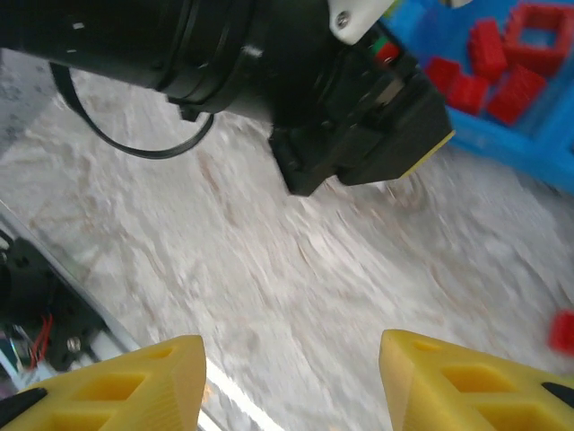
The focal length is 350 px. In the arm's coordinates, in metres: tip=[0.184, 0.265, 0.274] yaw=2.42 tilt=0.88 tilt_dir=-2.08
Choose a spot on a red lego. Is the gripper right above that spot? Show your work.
Red lego: pixel (523, 87)
Spot straight below the gripper: (363, 361)
Offset right in the image ≈ 0.184 m
Offset up in the image ≈ 0.244 m
Image right, in the arm's axes = (cos(yaw), sin(yaw)) = (cos(2.42), sin(2.42)) = (-0.751, 0.661)
Image up, in the arm's axes = (-sin(yaw), cos(yaw)) = (-0.661, -0.751)
Move = offset right × image right + offset up × image up = 0.184 × (-0.751, 0.661) + 0.244 × (-0.661, -0.751) = (-0.299, -0.062) m
Goal = tip + move = (0.184, 0.265) + (-0.299, -0.062) = (-0.115, 0.203) m
Length of the move = √((-0.299)² + (-0.062)²) = 0.305 m
Lined up (within 0.02 m)? 0.305 ≥ 0.02, so no
